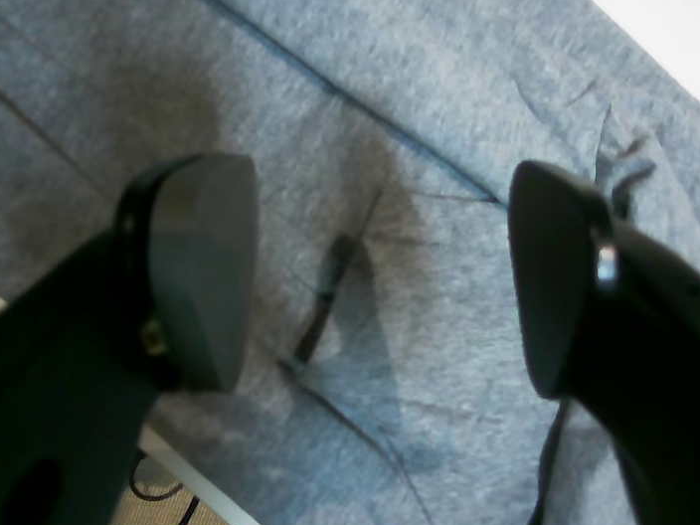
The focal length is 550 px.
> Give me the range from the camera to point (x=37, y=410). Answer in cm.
About 6.8 cm from the camera.
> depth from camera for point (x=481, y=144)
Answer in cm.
Depth: 20.5 cm.
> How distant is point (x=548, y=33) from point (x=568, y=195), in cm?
The distance is about 14.9 cm.
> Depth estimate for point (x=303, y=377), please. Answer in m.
Somewhere near 0.212 m.
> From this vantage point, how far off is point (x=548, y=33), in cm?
Maybe 20.7 cm.
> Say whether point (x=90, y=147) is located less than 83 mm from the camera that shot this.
no
